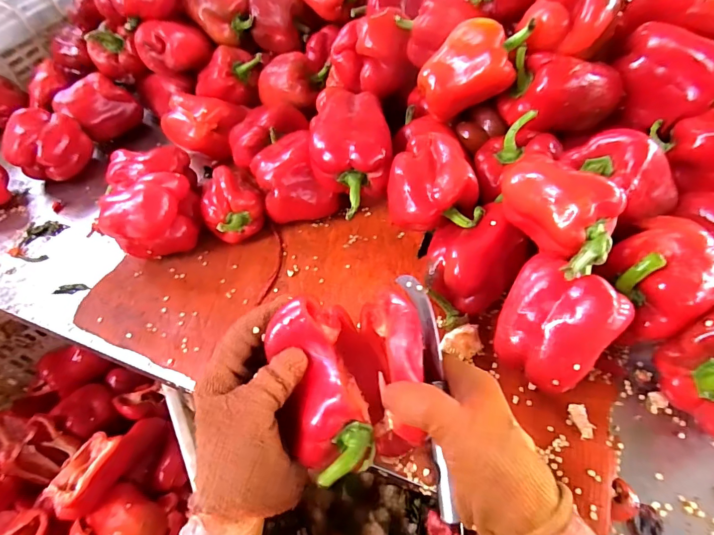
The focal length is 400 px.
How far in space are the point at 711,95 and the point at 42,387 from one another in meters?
0.973

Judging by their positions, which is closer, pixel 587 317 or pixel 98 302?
pixel 587 317

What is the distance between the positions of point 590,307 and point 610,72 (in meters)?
0.274

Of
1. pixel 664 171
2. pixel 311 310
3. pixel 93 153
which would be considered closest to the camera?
pixel 311 310

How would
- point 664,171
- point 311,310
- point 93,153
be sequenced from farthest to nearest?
1. point 93,153
2. point 664,171
3. point 311,310

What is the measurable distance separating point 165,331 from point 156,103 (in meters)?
0.410

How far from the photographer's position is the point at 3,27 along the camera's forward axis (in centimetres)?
63.2

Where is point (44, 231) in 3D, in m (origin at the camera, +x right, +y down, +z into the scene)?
(-0.409, -0.047, 0.521)

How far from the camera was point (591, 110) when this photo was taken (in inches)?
15.70

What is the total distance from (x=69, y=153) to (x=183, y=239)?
253mm

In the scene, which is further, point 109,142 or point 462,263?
point 109,142

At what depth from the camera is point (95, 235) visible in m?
0.514

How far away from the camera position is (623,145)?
0.347 m

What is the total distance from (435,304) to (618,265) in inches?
6.01

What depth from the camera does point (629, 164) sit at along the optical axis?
34.0cm

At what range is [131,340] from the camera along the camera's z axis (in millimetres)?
404

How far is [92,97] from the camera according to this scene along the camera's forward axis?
558mm

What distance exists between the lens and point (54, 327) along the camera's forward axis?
0.429m

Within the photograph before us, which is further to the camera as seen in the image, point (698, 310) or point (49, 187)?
point (49, 187)

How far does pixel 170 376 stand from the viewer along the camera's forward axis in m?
0.385

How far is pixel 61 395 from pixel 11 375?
0.487 ft

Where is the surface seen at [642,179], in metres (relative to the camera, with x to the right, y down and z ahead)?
(0.245, -0.076, 0.342)

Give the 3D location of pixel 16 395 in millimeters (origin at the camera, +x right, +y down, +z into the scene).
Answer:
(-606, 228, 708)
